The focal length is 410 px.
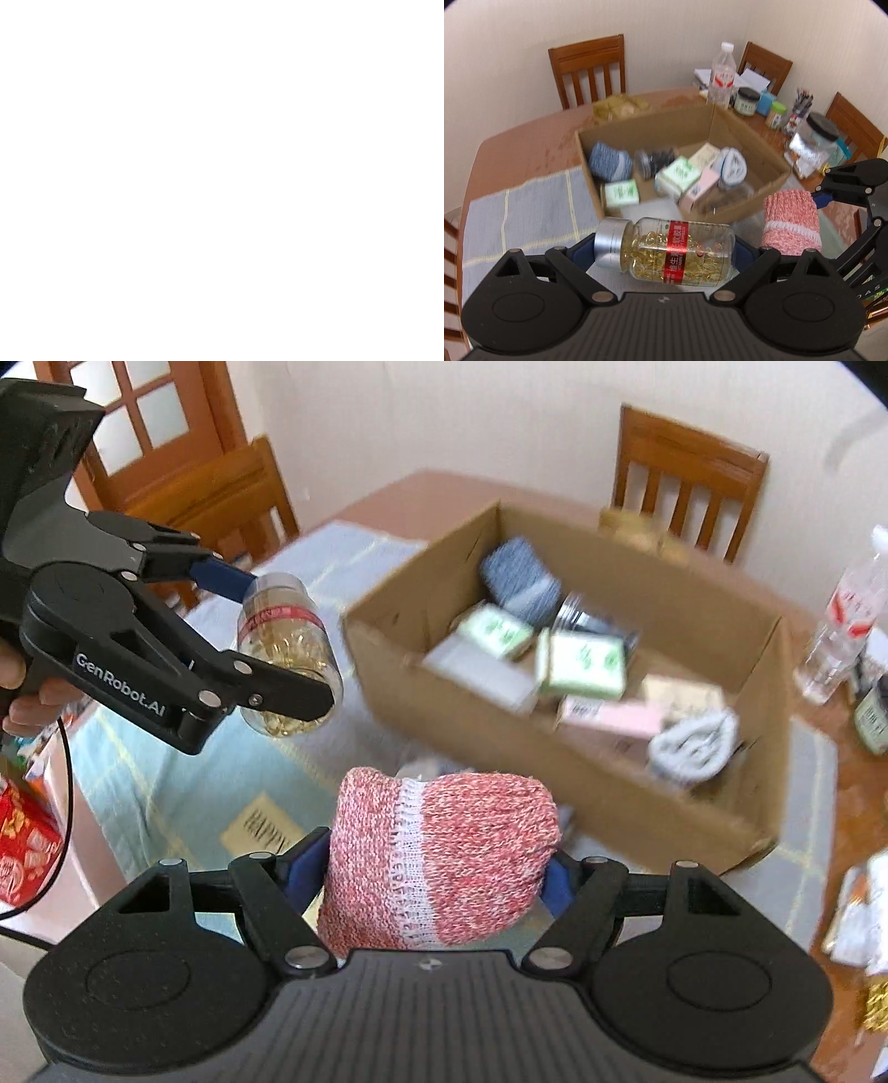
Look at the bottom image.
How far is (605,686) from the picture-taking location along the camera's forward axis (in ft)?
0.87

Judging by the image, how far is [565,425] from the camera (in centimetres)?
82.4

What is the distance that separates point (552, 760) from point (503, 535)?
0.864 ft

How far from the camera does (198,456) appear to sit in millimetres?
1371

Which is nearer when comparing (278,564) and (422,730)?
(422,730)

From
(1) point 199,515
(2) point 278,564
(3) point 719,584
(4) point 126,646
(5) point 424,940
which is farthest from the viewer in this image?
(1) point 199,515

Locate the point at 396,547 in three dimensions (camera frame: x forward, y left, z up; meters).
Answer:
(0.487, 0.043, 0.248)

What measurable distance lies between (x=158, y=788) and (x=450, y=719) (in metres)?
0.28

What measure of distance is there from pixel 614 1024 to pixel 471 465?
4.627ft

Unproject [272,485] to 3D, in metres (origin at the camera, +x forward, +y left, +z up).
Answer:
(0.642, 0.303, 0.494)

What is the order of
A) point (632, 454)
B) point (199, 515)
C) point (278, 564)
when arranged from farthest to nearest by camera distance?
point (632, 454), point (199, 515), point (278, 564)

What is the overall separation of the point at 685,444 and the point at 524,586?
0.81 meters

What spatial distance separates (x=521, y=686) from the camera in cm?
29.6

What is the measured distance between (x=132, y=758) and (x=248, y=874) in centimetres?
36.7

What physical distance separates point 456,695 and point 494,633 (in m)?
0.16

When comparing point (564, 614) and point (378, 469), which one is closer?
point (564, 614)

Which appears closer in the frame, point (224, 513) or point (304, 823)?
point (304, 823)

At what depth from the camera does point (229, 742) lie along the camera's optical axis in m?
0.34

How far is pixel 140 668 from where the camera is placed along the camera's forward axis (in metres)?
0.09

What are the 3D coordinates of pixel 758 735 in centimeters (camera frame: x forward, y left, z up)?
(22.8, -23.6, 0.5)

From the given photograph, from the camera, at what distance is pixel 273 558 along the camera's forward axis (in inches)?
20.06

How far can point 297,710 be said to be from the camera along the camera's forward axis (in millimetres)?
133

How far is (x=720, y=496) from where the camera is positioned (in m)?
0.67
